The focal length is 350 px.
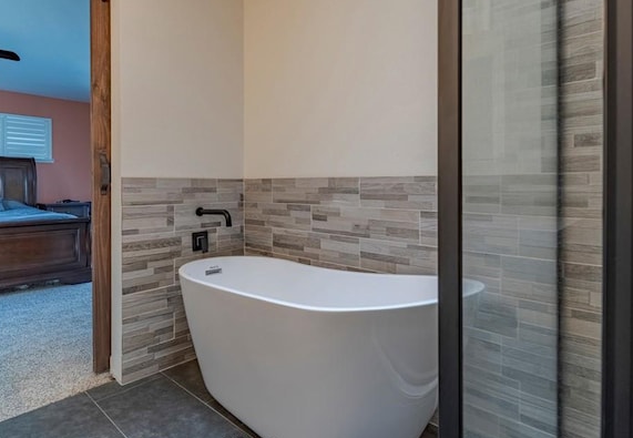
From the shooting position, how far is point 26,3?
2.72 meters

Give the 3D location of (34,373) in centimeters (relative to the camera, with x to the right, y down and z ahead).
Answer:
(-162, 88, 201)

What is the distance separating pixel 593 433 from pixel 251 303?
1.09 meters

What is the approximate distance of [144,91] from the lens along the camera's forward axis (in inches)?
77.5

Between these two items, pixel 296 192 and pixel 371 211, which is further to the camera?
pixel 296 192

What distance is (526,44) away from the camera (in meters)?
0.98

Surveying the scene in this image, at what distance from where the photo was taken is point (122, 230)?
6.24 feet

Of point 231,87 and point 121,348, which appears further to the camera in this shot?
point 231,87

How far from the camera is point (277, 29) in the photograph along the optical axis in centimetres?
225

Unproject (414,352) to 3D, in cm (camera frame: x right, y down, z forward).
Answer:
(32, 44, 117)

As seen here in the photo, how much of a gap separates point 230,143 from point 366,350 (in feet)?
5.84

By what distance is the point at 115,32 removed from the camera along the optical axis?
1.87 metres

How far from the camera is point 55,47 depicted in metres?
3.59

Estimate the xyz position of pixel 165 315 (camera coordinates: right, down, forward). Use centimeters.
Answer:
(-91, 58, 211)

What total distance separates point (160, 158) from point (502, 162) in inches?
71.9

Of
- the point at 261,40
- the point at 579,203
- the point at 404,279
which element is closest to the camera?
the point at 579,203

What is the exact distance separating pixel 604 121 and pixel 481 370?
2.16ft

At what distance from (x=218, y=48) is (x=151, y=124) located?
2.47 ft

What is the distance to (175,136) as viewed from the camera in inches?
83.5

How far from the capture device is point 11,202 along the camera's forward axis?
4602 millimetres

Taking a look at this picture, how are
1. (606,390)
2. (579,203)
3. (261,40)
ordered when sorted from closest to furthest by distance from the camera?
1. (606,390)
2. (579,203)
3. (261,40)

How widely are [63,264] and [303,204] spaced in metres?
3.12

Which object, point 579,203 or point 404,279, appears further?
point 404,279
